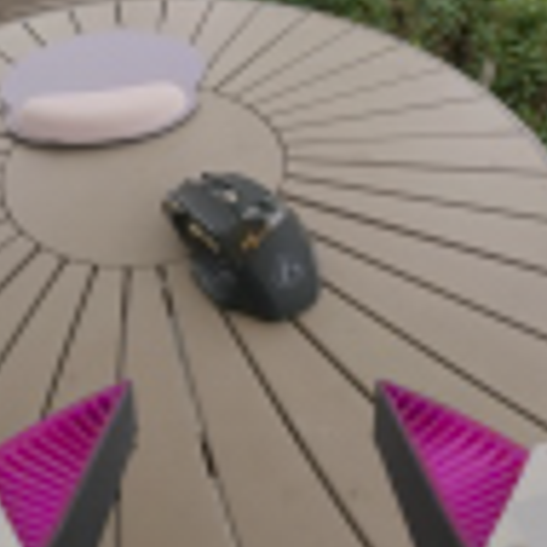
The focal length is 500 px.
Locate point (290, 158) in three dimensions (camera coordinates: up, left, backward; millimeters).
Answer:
(99, -15, -426)

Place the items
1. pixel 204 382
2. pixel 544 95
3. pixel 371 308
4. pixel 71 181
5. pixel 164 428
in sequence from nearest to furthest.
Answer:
1. pixel 164 428
2. pixel 204 382
3. pixel 371 308
4. pixel 71 181
5. pixel 544 95

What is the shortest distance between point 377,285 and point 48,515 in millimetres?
283

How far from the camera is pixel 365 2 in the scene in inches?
75.65

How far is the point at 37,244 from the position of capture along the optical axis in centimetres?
33.8

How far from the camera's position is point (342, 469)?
0.26 m

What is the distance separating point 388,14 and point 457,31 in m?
0.32

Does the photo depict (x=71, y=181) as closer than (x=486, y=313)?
No

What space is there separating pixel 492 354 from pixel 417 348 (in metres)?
0.05

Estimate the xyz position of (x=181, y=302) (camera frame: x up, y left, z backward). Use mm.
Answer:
(-19, 59, -320)

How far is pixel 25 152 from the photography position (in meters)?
0.40

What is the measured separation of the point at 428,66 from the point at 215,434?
518 millimetres

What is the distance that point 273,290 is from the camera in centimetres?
30.7

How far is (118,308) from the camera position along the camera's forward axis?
31.2cm

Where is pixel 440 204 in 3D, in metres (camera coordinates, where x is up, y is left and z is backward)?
(0.055, -0.140, -0.403)

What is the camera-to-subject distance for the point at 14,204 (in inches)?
14.12

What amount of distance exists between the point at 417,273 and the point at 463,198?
0.10m

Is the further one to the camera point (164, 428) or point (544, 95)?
point (544, 95)

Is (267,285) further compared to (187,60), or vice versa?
(187,60)

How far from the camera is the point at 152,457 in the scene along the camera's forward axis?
0.25 meters

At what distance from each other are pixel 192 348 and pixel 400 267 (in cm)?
15.7

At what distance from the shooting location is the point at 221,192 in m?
0.34

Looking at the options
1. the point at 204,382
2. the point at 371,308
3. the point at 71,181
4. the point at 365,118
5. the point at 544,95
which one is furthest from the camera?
the point at 544,95
